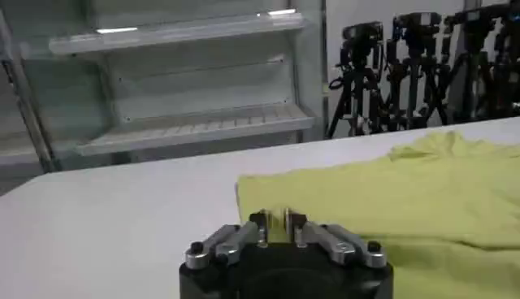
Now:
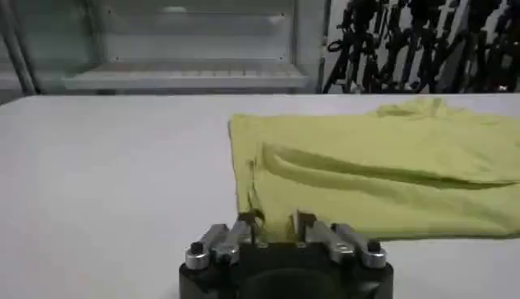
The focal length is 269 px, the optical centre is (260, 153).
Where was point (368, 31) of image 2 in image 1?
[367, 66]
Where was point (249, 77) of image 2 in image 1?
[255, 125]
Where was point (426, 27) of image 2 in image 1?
[424, 55]
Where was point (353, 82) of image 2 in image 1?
[359, 116]
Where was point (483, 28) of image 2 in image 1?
[482, 50]
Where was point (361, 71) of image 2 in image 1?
[366, 104]
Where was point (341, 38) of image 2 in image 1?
[341, 76]
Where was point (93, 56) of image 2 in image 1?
[106, 120]
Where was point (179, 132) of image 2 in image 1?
[187, 202]
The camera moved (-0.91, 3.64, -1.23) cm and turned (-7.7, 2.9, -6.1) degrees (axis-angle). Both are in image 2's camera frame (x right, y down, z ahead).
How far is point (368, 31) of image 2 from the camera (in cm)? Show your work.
In image 1: (367, 66)
Lens distortion: small
With the camera's turn undone = (367, 66) rotated by (7.7, -2.9, 6.1) degrees = (367, 38)
Shift in y = 38 - 31 = 7 px, too small to triangulate
Depth by eye ≈ 106.2 cm
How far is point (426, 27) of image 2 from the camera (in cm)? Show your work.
In image 1: (424, 55)
Lens distortion: small
With the camera's turn undone = (424, 55) rotated by (7.7, -2.9, 6.1) degrees = (426, 34)
Shift in y = 34 - 27 = 7 px, too small to triangulate
Depth by eye ≈ 115.3 cm
